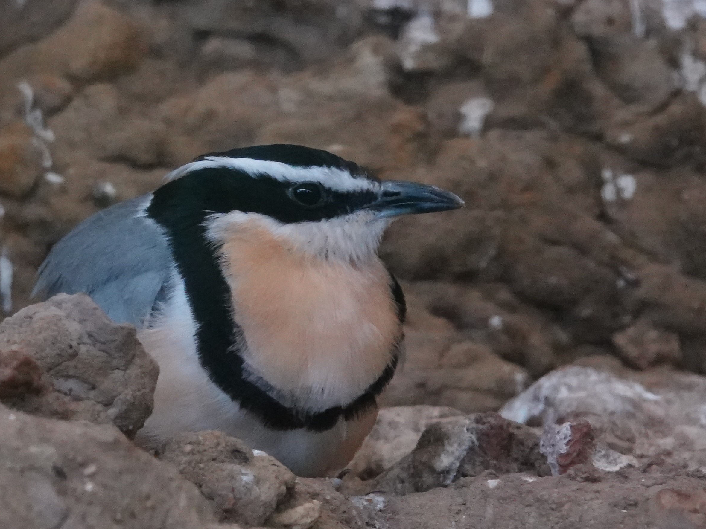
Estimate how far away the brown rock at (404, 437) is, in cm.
208.0
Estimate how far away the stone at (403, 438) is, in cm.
208.0
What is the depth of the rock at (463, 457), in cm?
205.0
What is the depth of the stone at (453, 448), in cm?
205.0
